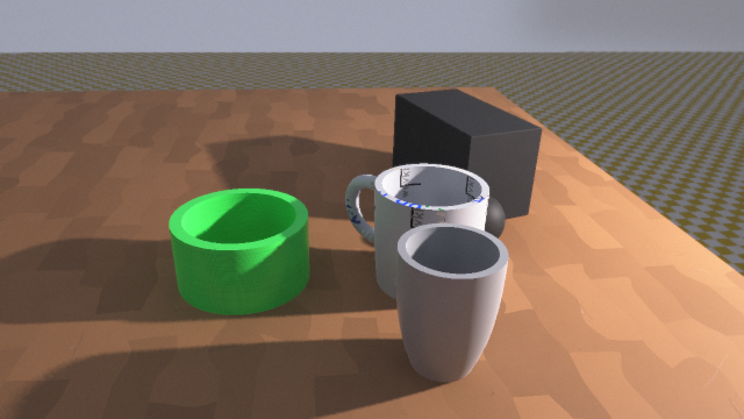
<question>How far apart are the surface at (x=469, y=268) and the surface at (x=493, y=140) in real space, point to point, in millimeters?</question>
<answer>161</answer>
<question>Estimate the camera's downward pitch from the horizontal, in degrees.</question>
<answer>26</answer>
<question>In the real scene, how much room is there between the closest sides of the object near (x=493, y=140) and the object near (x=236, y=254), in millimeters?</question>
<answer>139</answer>
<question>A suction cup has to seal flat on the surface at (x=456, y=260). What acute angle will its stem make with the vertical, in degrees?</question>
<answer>88</answer>
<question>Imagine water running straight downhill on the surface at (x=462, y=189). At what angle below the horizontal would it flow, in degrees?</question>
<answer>90</answer>
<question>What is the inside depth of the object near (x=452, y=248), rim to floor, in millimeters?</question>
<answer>69</answer>
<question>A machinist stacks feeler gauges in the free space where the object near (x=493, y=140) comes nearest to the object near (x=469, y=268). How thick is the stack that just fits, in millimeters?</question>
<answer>140</answer>
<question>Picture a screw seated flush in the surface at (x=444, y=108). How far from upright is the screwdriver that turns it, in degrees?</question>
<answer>0</answer>
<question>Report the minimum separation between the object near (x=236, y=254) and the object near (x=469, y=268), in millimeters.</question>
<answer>82</answer>
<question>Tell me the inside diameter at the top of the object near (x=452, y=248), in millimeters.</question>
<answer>49</answer>
